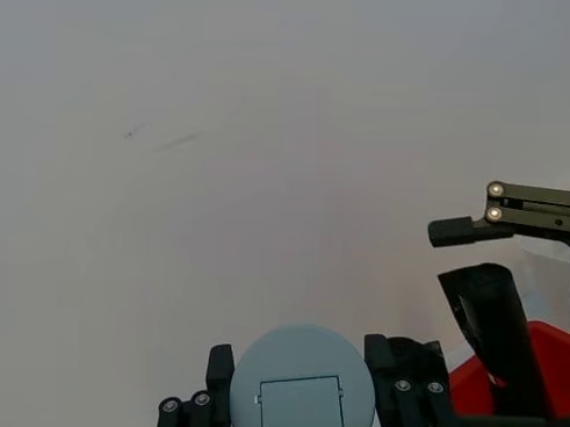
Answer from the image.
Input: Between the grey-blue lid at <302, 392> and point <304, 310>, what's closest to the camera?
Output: The grey-blue lid at <302, 392>.
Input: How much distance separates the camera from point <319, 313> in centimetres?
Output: Approx. 46.2 cm.
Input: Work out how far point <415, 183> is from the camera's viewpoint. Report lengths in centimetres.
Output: Approx. 47.5 cm.
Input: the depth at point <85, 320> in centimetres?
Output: Approx. 37.9 cm.
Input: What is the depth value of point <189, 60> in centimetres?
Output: Approx. 37.0 cm.
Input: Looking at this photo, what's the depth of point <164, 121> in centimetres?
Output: Approx. 37.2 cm.
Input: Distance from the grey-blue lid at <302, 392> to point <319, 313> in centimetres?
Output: Approx. 30.2 cm.
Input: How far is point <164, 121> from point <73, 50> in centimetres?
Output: Approx. 8.3 cm.
